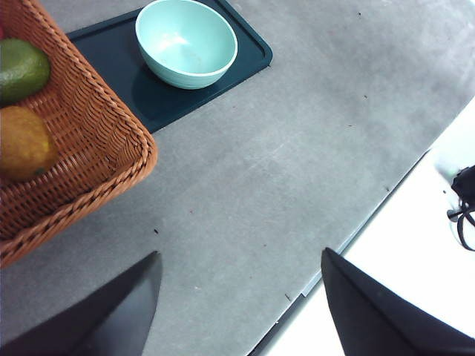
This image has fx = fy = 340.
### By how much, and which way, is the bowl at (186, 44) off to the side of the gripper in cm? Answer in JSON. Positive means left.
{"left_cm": 7.8}

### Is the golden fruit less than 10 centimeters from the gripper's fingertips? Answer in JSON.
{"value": false}

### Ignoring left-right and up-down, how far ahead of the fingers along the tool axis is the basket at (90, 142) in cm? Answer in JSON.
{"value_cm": 25.0}

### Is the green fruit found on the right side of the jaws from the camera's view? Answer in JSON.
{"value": false}

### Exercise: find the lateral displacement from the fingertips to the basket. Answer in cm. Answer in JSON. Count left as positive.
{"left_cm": 16.5}

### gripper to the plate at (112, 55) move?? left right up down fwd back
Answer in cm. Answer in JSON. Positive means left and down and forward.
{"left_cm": 16.5, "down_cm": -6.6, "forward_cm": 34.8}

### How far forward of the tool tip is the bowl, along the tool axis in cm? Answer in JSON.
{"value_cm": 38.8}

